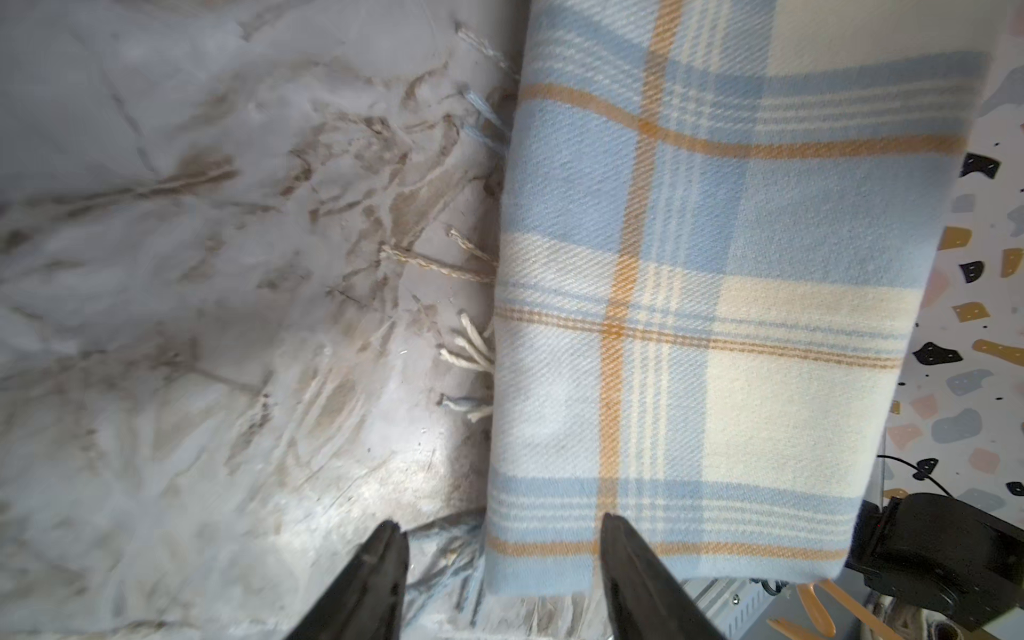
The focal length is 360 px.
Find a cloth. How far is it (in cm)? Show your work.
Position in the image: (737, 152)
Edge pixels: (496, 288), (919, 303)
Apparent span = √((919 - 496)² + (303 - 288)²) = 423 px
Physical span ≈ 19.7 cm
Depth = focal length · physical span / apparent span = 360 · 19.7 / 423 = 16.8 cm
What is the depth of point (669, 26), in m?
0.15
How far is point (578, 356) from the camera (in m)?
0.16
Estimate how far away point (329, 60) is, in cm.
14.0
